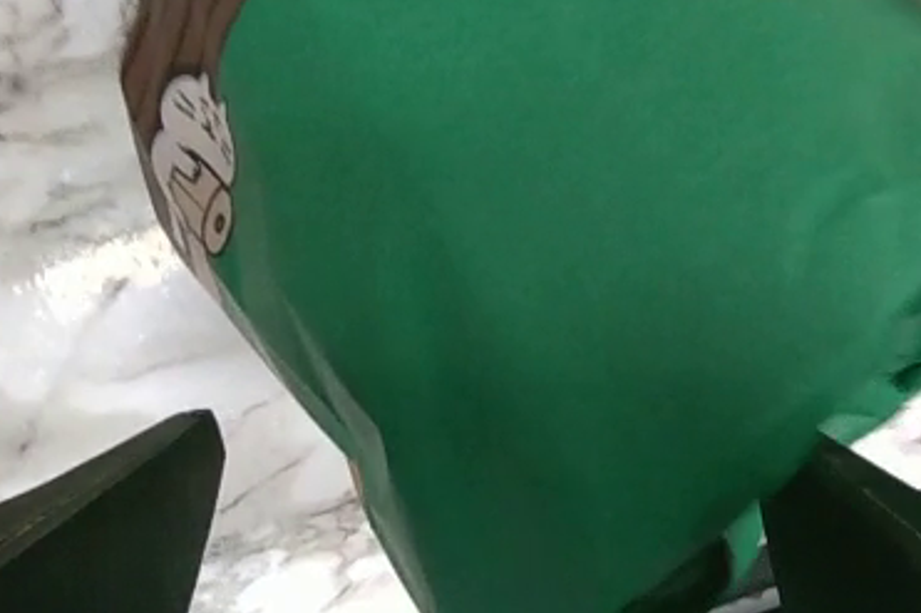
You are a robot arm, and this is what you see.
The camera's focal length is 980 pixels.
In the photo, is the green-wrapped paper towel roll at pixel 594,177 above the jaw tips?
Yes.
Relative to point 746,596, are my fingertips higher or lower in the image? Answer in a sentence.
In the image, the fingertips appear higher than point 746,596.
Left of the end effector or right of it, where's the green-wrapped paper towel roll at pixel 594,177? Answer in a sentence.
I'm going with right.
